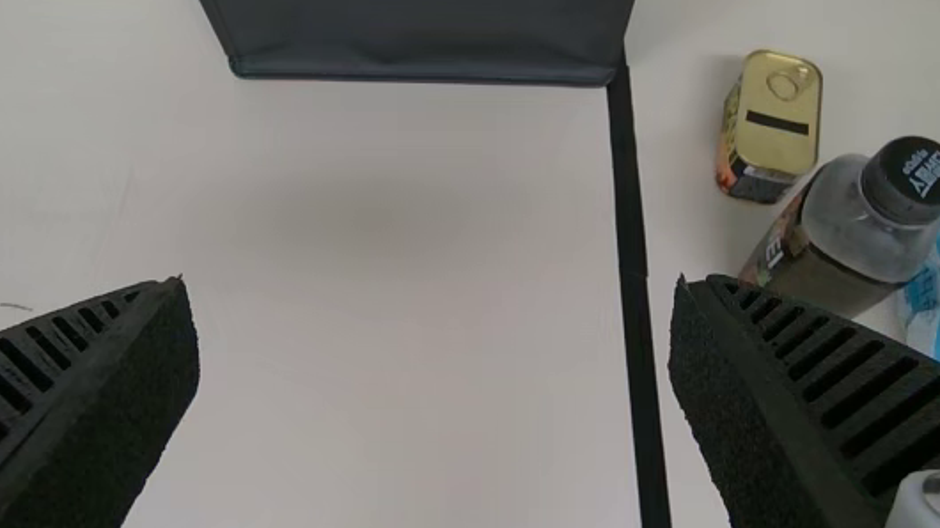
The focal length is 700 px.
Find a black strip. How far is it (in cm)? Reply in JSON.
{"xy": [646, 396], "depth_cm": 44.2}
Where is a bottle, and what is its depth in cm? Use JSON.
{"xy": [850, 240], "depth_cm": 34.5}
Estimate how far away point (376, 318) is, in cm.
46.2
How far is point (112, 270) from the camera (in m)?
0.474
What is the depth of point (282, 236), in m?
0.486
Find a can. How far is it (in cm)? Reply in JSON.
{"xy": [772, 110], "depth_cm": 48.0}
